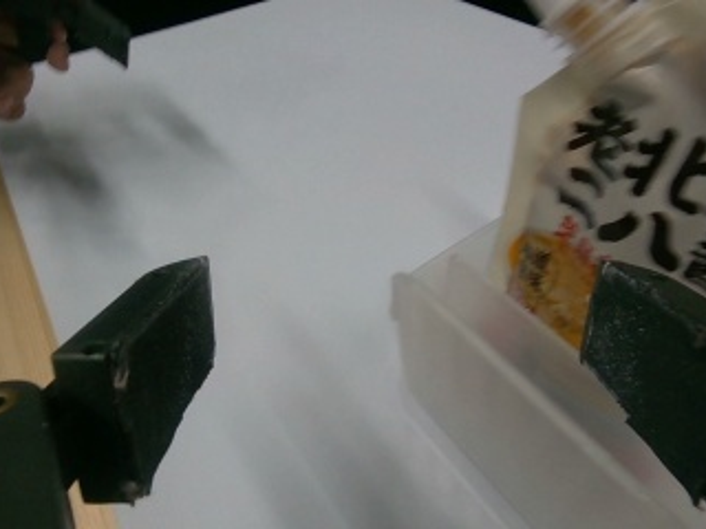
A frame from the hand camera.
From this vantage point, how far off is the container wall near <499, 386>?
I'd say 129 mm.

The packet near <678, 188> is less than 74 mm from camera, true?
no

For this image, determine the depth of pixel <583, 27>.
Roughly 121 mm.

